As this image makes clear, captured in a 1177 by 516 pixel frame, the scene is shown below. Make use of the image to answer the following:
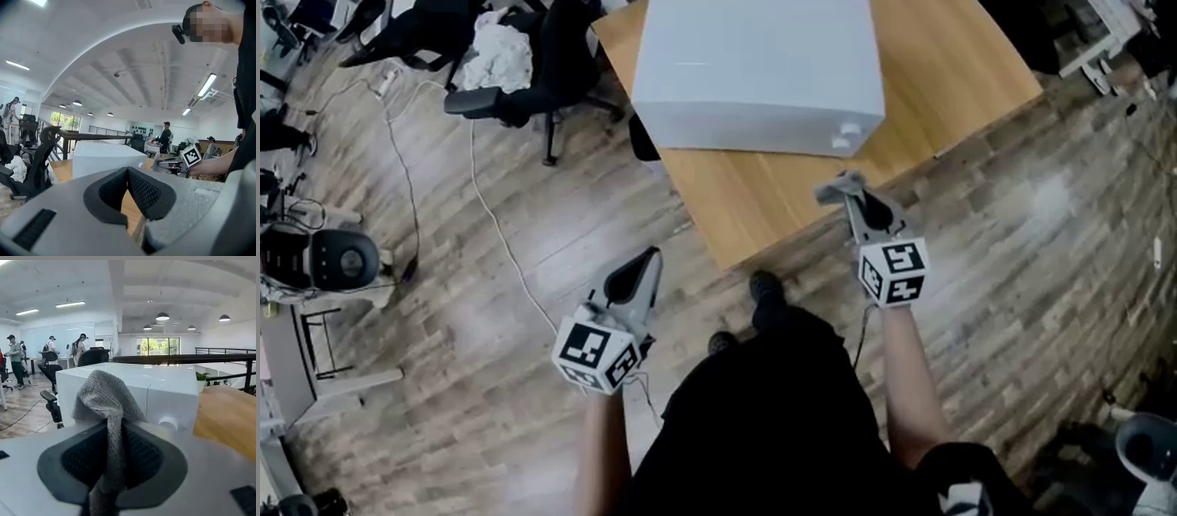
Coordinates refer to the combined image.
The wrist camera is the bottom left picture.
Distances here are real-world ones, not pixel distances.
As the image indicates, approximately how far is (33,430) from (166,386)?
1973 mm

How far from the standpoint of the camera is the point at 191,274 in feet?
8.57

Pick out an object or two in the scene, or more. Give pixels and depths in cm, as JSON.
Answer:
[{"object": "grey cloth", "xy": [100, 396], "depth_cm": 10.6}]

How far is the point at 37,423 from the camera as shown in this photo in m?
1.63

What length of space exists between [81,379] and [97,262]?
4.16 meters

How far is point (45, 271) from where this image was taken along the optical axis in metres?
2.10

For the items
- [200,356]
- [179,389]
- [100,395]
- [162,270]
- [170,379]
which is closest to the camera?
[100,395]

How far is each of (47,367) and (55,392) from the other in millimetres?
521

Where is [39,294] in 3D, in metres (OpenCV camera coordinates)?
(-3.774, -3.751, 3.222)

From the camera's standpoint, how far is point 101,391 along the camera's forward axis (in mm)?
106

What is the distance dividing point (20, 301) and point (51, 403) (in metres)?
6.19

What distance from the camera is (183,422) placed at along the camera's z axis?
0.23 metres

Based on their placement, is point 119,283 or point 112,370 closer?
point 112,370

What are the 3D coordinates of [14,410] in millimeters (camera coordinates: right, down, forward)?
(-2182, 569, 1828)

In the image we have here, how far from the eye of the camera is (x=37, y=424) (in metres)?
1.62

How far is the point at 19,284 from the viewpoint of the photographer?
7.296ft

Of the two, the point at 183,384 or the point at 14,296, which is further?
the point at 14,296

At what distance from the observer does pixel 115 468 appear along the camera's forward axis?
4.44 inches
